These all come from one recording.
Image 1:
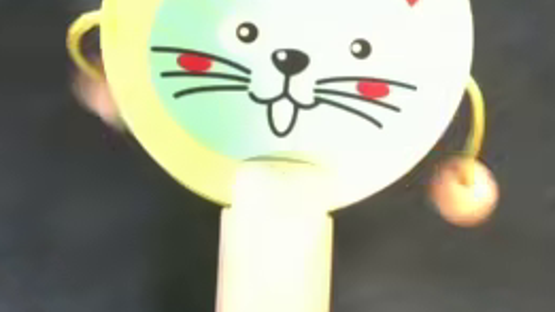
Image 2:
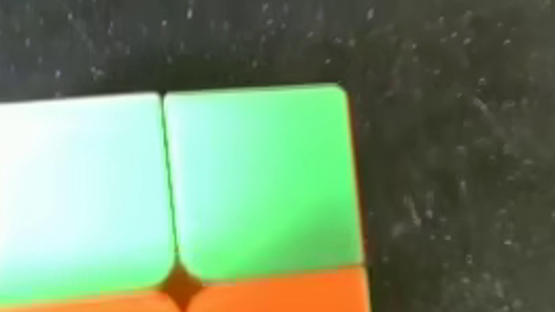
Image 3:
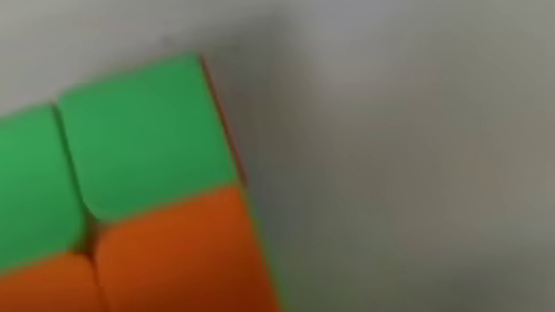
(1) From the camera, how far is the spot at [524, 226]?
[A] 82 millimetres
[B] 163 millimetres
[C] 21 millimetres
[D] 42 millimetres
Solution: [B] 163 millimetres
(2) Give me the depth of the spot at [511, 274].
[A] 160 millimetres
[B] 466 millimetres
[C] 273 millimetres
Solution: [A] 160 millimetres
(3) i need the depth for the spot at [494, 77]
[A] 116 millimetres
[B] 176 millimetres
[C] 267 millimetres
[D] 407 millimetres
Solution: [B] 176 millimetres
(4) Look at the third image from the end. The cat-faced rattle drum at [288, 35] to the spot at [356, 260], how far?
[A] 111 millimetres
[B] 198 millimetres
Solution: [A] 111 millimetres
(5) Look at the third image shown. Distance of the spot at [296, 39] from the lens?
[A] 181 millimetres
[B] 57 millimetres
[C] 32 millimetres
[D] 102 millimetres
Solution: [A] 181 millimetres
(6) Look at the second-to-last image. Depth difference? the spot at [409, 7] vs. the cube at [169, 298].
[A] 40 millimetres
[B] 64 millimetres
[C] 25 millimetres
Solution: [B] 64 millimetres
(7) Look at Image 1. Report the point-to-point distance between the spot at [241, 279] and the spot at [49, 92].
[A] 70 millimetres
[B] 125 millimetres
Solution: [B] 125 millimetres
